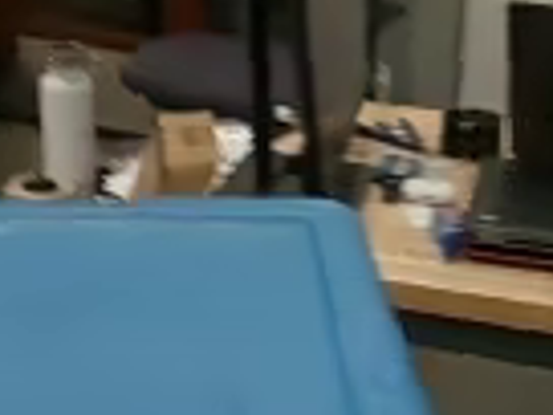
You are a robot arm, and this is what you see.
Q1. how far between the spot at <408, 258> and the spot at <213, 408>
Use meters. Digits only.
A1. 0.84

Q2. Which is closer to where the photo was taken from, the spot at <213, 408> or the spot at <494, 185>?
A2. spot at <213, 408>

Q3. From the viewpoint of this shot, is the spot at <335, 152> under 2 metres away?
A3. yep

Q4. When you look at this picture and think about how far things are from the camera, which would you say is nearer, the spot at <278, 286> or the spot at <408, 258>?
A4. spot at <278, 286>

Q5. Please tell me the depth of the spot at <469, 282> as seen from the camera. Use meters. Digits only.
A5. 1.21

